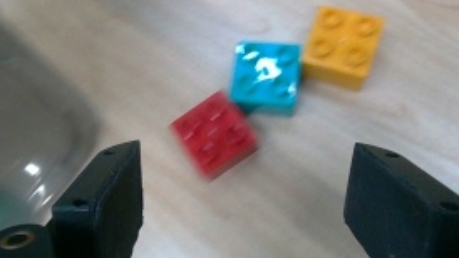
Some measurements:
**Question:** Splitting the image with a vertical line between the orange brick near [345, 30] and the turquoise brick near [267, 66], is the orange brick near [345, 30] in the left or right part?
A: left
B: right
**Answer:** B

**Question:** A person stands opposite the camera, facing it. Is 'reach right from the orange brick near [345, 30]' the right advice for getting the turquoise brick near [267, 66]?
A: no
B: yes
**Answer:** B

